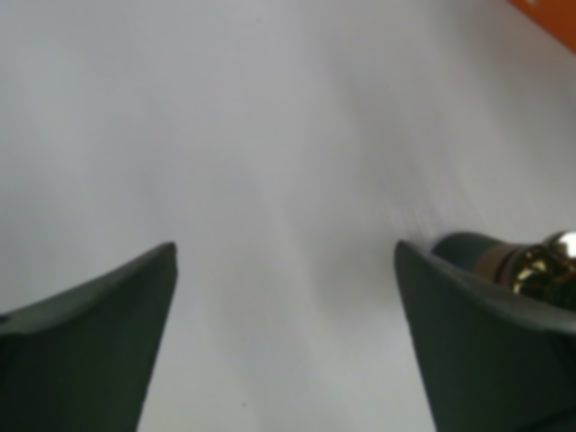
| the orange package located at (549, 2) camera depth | 38 centimetres |
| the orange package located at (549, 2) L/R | right |
